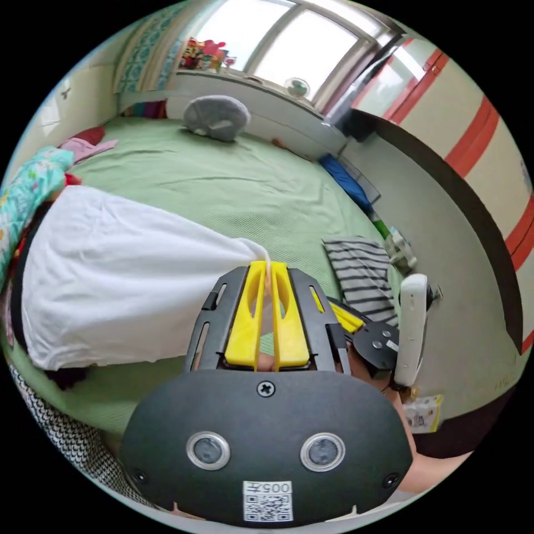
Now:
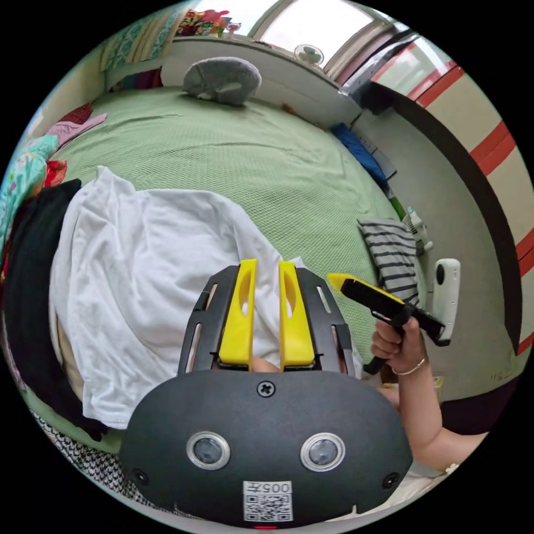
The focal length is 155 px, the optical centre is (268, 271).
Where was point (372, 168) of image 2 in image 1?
[356, 193]
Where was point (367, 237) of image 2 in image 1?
[330, 253]
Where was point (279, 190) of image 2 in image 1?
[245, 216]
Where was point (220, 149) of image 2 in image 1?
[202, 183]
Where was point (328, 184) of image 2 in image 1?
[297, 210]
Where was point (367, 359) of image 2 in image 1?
hidden
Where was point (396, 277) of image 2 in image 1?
[358, 289]
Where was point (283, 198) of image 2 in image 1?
[248, 222]
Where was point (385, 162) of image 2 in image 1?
[369, 186]
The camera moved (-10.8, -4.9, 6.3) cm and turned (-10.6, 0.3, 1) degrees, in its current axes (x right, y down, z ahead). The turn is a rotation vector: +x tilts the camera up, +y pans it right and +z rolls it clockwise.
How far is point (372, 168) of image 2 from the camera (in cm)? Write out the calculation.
In image 1: (356, 193)
Lens distortion: too large to triangulate
Estimated depth ≈ 92.5 cm
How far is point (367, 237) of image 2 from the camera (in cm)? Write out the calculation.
In image 1: (330, 253)
Lens distortion: too large to triangulate
Estimated depth ≈ 43.4 cm
